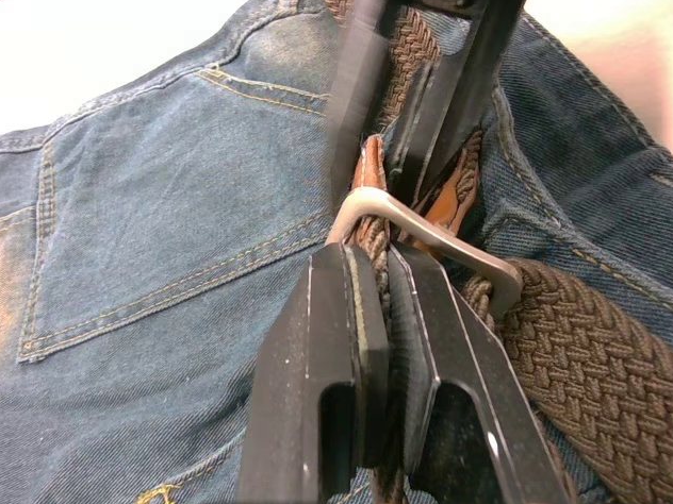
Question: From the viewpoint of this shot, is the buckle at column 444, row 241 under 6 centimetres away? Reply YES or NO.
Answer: NO

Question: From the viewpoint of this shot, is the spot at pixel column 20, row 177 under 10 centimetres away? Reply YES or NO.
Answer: NO

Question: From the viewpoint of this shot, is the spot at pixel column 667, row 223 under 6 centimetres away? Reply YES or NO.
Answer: NO

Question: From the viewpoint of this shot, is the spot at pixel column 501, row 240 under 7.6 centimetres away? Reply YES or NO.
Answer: NO

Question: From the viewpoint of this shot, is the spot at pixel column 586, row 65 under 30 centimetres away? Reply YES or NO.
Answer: YES

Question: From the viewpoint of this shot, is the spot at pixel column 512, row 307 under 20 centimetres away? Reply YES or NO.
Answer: YES

